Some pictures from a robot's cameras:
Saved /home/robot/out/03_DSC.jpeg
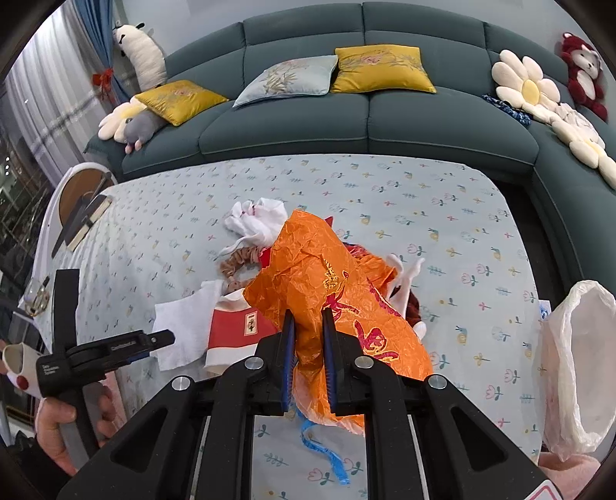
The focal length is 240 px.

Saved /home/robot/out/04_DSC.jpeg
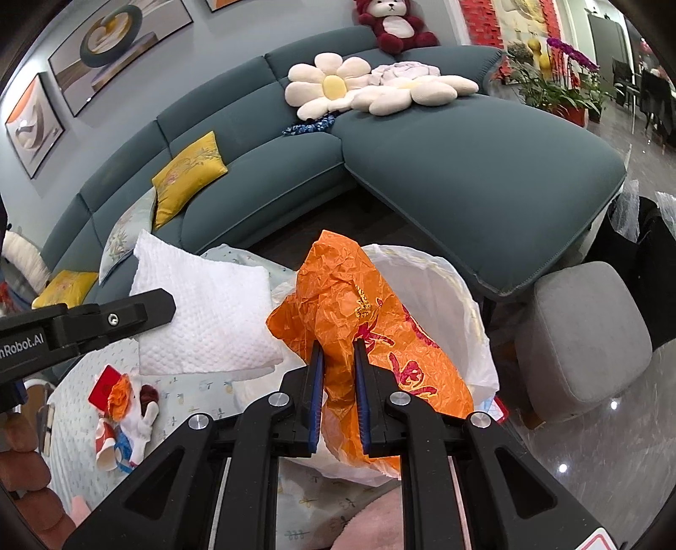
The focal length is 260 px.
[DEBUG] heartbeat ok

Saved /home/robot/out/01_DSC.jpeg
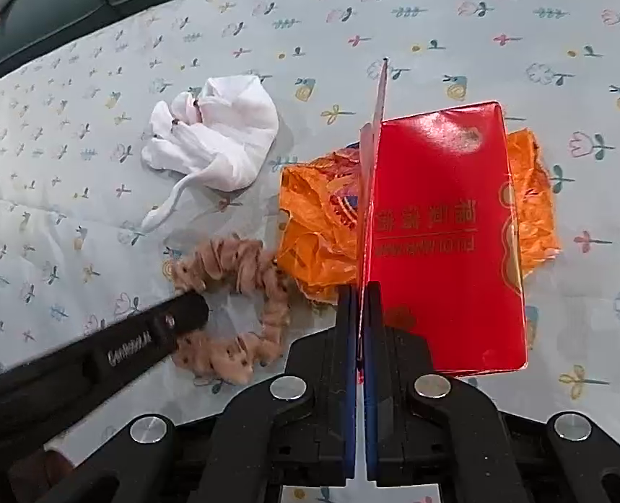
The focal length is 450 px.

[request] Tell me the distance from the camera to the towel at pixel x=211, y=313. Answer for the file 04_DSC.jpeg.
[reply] roughly 5.6 inches
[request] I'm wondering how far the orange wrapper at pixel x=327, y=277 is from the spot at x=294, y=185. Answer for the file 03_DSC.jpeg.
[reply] roughly 12.3 inches
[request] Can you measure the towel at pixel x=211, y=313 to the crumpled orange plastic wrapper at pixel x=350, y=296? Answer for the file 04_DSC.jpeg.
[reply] roughly 3.4 inches
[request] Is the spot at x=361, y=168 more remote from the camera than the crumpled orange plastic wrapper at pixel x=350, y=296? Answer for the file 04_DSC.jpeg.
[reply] yes
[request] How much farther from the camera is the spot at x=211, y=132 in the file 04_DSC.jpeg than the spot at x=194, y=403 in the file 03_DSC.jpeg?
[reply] 39.5 inches
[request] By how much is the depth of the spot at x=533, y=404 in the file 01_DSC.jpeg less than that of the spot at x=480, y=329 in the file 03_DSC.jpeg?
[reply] 1.8 inches
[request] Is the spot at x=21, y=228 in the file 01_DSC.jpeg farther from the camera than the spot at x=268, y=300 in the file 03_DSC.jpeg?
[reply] yes
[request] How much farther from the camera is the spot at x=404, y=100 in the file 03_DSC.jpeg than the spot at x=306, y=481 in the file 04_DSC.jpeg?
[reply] 18.4 inches
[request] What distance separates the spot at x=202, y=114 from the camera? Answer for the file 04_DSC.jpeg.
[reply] roughly 42.1 inches
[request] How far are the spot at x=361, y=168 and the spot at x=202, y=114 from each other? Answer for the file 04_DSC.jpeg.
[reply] roughly 41.5 inches
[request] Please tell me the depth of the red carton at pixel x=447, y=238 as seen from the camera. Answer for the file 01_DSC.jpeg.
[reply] roughly 5.2 inches
